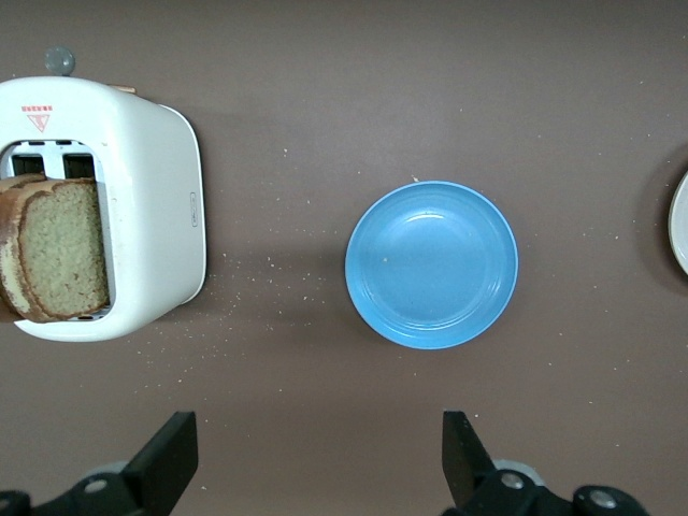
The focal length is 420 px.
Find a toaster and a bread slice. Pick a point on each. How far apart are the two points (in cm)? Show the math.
Toaster: pixel (68, 128), depth ≈ 32.7 cm
Bread slice: pixel (54, 276), depth ≈ 30.4 cm
Offset in the image plane ≈ 11.7 cm
Depth offset = 32.7 - 30.4 = 2.3 cm
Distance = sqrt(offset in the image plane^2 + depth offset^2) = sqrt(11.7^2 + 2.3^2) = 11.9 cm
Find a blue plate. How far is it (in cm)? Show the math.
Pixel: (433, 255)
Opposite edges: (345, 265), (517, 265)
Span in the image = 517 - 345 = 172 px
Real span ≈ 19.9 cm
Distance = focal length * real span / span in the image = 420 * 19.9 / 172 = 48.6 cm
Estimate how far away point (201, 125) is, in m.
0.480
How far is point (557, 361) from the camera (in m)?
0.526
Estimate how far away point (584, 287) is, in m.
0.508
